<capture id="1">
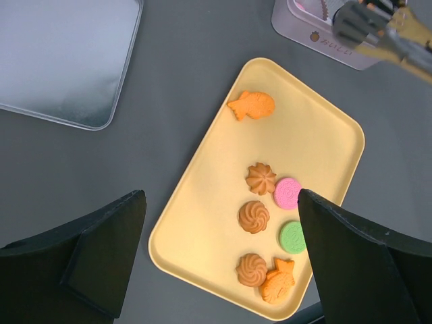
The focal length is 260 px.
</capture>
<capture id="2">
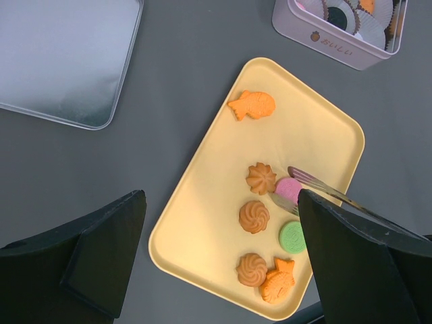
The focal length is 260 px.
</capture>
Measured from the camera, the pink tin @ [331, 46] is 0.38m away.
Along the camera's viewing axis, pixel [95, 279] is 0.09m out.
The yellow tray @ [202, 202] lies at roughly 0.33m from the camera.
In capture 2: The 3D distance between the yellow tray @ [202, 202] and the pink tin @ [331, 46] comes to 0.29m.
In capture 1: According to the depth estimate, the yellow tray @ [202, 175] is 0.33m from the camera.
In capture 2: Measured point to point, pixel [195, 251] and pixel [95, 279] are 0.24m apart.
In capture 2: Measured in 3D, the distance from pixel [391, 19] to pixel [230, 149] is 0.33m.
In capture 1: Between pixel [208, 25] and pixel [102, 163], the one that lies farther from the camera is pixel [208, 25].
